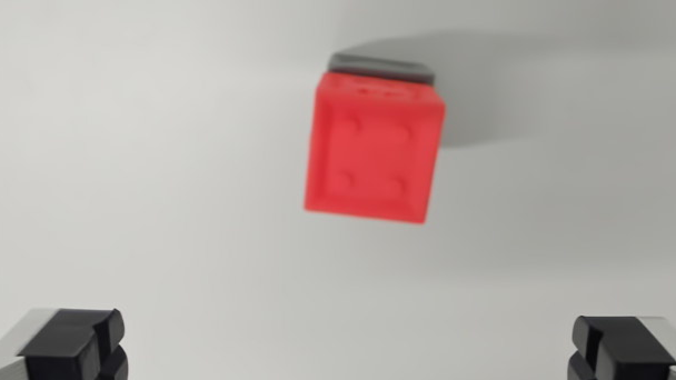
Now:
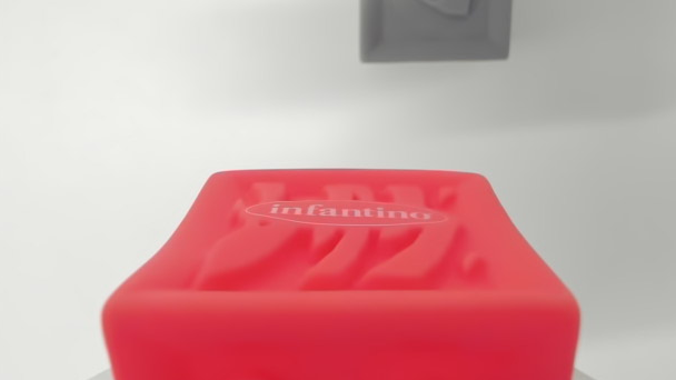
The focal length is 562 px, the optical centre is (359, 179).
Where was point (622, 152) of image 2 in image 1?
[505, 240]
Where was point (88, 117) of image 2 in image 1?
[106, 167]
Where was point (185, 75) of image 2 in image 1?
[186, 145]
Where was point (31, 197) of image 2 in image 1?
[51, 222]
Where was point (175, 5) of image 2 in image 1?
[185, 95]
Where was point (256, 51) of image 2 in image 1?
[242, 135]
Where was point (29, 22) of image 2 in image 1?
[70, 93]
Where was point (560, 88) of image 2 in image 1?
[465, 189]
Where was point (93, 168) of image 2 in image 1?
[104, 206]
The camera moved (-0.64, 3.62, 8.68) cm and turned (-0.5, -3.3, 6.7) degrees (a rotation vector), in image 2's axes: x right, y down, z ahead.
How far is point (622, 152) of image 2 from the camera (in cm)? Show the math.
Match in image 1: (505, 240)
Lens distortion: small
Without the rotation = (505, 240) rotated by (0.5, 3.3, -6.7) degrees = (546, 216)
Parallax in x = 546 - 622 = -76 px
Pixels from centre = 546 - 359 = 187 px
Depth = (focal length · move right - pixels from centre · move ahead) / parallax = (562 · (-0.64) - 187 · 8.68) / (-76) = (-359.68 - 1623.16) / (-76) = -1982.84 / (-76) = 26.1 cm
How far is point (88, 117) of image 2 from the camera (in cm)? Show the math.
Match in image 1: (106, 167)
Lens distortion: small
Without the rotation = (106, 167) rotated by (0.5, 3.3, -6.7) degrees = (144, 189)
Parallax in y = 189 - 117 = 72 px
Pixels from centre = 189 - 179 = 10 px
Depth = (focal length · move down - pixels from centre · move ahead) / parallax = (562 · 3.62 - 10 · 8.68) / 72 = (2034.44 - 86.8) / 72 = 1947.64 / 72 = 27.1 cm
